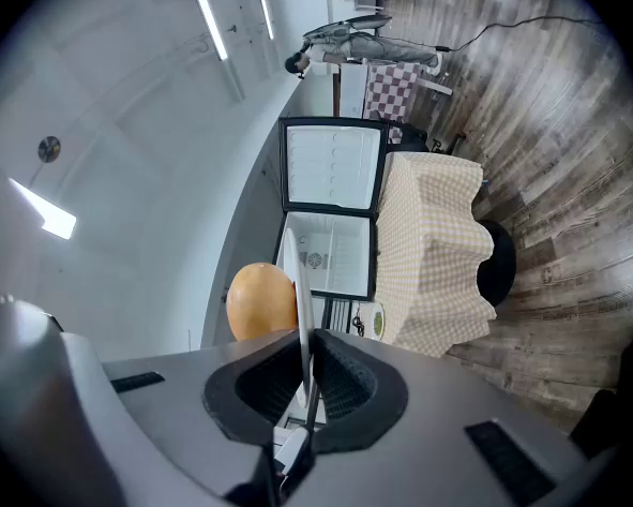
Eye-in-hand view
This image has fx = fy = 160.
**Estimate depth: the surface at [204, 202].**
approx. 75.3 in

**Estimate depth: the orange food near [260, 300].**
approx. 4.4 in

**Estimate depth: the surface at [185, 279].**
approx. 62.1 in

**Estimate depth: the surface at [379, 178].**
approx. 24.8 in

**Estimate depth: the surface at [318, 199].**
approx. 29.5 in

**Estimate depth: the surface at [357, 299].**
approx. 26.8 in

